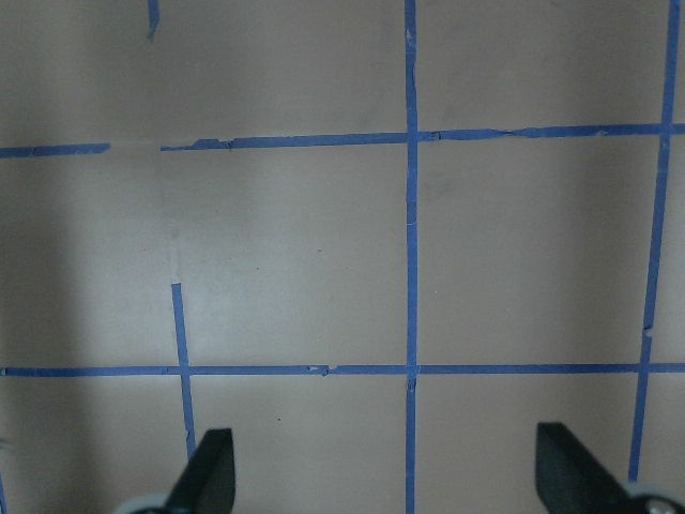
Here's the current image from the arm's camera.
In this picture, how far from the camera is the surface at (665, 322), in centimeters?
51.2 centimeters or so.
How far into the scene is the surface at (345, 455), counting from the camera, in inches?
Roughly 22.1 inches.
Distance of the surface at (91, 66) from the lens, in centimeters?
Its depth is about 48.9 centimeters.
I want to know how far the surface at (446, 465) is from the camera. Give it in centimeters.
I'd estimate 55.9 centimeters.
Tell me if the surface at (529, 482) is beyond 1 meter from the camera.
no
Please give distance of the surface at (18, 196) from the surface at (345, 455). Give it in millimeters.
Best guess: 450 millimeters.
